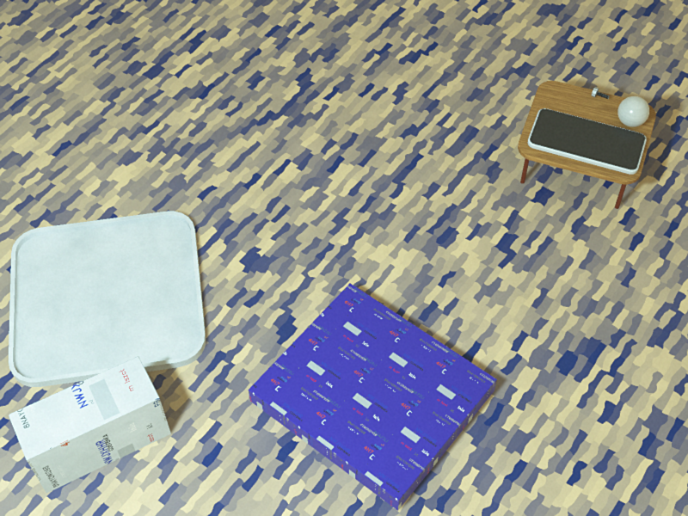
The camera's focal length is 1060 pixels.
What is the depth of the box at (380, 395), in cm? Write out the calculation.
True span ≈ 23.7 cm
Opposite edges: (299, 335), (449, 446)
Span in the image = √((449 - 299)² + (446 - 335)²) = 187 px
Depth = focal length · true span / span in the image = 1060 · 23.7 / 187 = 134.3 cm
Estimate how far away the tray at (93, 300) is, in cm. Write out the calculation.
True span ≈ 25.3 cm
Opposite edges: (9, 311), (201, 286)
Span in the image = √((201 - 9)² + (311 - 286)²) = 194 px
Depth = focal length · true span / span in the image = 1060 · 25.3 / 194 = 138.2 cm
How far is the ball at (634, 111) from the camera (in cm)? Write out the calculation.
True span ≈ 4.1 cm
Opposite edges: (617, 111), (648, 111)
Span in the image = 648 - 617 = 31 px
Depth = focal length · true span / span in the image = 1060 · 4.1 / 31 = 140.2 cm
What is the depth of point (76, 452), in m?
1.232
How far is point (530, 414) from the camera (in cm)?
132.1
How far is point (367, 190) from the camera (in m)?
1.530
